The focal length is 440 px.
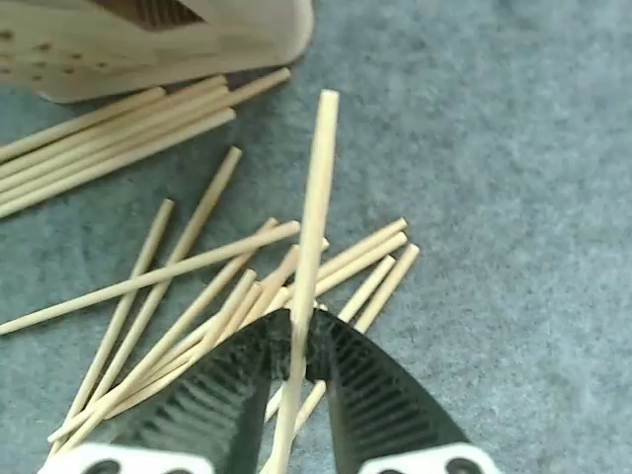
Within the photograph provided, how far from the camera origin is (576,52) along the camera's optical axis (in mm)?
187

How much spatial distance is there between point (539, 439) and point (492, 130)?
148 mm

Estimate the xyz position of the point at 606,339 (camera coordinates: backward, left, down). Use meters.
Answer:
(-0.204, -0.128, 0.047)

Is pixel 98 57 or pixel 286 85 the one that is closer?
pixel 98 57

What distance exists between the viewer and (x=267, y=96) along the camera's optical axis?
209 mm

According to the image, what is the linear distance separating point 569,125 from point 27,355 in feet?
0.991

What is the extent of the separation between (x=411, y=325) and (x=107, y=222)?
16.3cm

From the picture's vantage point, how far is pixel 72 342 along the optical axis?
9.68 inches

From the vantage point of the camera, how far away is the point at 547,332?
0.208 meters

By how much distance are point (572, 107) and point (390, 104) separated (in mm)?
77

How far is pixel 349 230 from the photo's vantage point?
214 millimetres

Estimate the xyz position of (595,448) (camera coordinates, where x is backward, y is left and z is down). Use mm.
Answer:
(-212, -128, 101)

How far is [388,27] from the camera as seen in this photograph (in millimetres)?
196

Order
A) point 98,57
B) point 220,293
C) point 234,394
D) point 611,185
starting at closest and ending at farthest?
point 234,394 → point 98,57 → point 611,185 → point 220,293

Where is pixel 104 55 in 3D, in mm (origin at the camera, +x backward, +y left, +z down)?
(-168, 84, -68)

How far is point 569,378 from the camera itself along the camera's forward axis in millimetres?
210

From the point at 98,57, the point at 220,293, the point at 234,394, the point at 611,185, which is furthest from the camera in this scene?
the point at 220,293

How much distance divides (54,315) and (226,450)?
0.205 m

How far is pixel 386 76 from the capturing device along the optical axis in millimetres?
200

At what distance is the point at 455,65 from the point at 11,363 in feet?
0.933

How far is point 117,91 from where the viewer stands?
21.4 cm

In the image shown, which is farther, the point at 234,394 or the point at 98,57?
the point at 98,57

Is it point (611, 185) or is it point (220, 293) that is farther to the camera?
point (220, 293)
